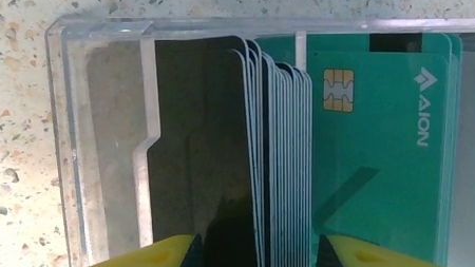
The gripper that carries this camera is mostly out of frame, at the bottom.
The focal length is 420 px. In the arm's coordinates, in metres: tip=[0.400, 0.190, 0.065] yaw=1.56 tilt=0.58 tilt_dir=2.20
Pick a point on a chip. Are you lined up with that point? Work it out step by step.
Chip: pixel (339, 90)
Going straight down, the gripper lands at: (261, 255)
Offset right in the image ≈ 0.028 m
Offset up in the image ≈ 0.035 m
Image right, in the arm's axes = (cos(yaw), sin(yaw)) = (cos(1.56), sin(1.56)) = (0.011, 1.000)
Image up, in the arm's axes = (-sin(yaw), cos(yaw)) = (-1.000, 0.011)
Move = offset right · image right + offset up · image up = 0.028 · (0.011, 1.000) + 0.035 · (-1.000, 0.011) = (-0.035, 0.028) m
New position = tip + move = (0.400, 0.190) + (-0.035, 0.028) = (0.365, 0.218) m
Distance to move = √((-0.035)² + 0.028²) = 0.045 m
Lined up (within 0.02 m)? 0.045 ≥ 0.02, so no
